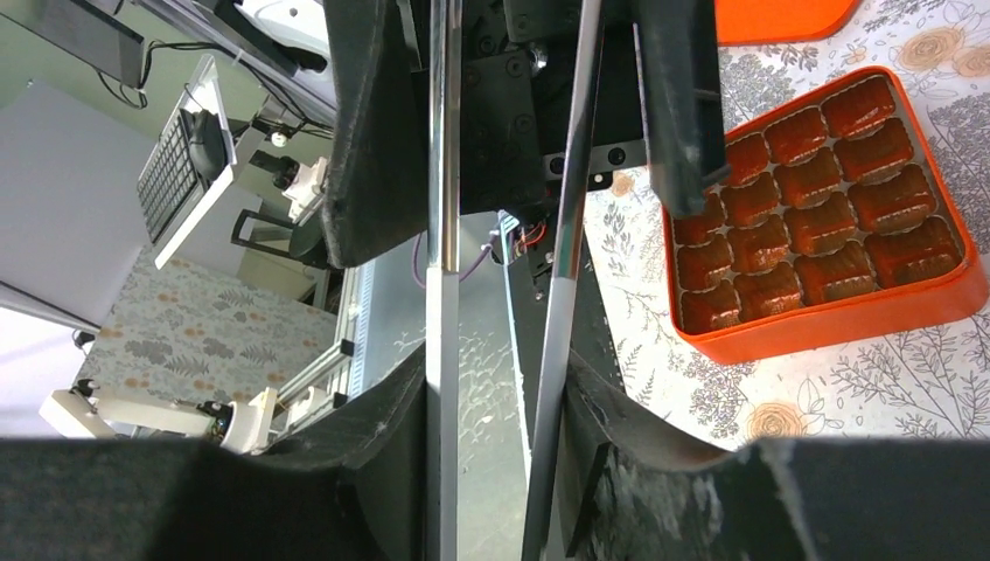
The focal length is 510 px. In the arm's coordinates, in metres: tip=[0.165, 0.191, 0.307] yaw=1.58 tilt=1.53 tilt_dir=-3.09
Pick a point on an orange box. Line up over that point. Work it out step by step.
Orange box: pixel (827, 275)
Where the gripper would land: (828, 513)
Gap right in the picture: about 0.061 m
Gap up in the picture: about 0.141 m
Picture right, in the arm's axes = (cos(yaw), sin(yaw)) = (cos(1.58), sin(1.58)) = (-0.009, 1.000)
Picture up, in the arm's axes = (-sin(yaw), cos(yaw)) = (-1.000, -0.009)
Move = gap right * picture right + gap up * picture up = 0.061 * (-0.009, 1.000) + 0.141 * (-1.000, -0.009) = (-0.142, 0.060) m
Goal = tip + move = (0.165, 0.191) + (-0.142, 0.060) = (0.023, 0.251) m
Length of the move = sqrt((-0.142)^2 + 0.060^2) = 0.154 m
Already lined up (within 0.02 m)? 0.154 >= 0.02, so no
